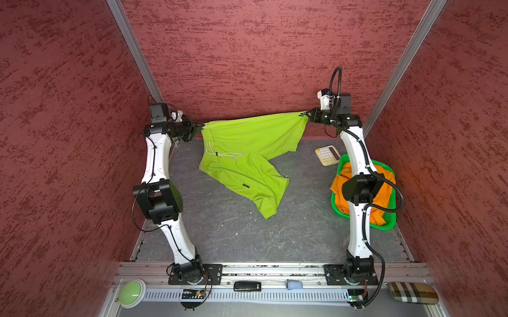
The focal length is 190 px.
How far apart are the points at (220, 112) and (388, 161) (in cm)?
96.3
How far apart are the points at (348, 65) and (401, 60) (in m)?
0.234
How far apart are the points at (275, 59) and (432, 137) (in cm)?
72.9
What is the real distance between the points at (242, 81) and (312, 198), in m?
0.696
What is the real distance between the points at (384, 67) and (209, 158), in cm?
99.2
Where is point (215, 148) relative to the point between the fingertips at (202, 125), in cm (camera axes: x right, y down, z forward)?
2.9, 9.9, 13.1
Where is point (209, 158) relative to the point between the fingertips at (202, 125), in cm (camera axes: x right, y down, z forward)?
-1.2, 15.4, 16.6
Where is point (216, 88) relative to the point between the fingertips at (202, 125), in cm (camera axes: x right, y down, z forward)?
3.5, -21.5, 13.1
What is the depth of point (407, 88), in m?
0.901
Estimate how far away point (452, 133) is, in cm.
68.1
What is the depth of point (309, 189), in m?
1.020
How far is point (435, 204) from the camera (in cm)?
74.3
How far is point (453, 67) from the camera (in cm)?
68.2
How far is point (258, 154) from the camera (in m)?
1.040
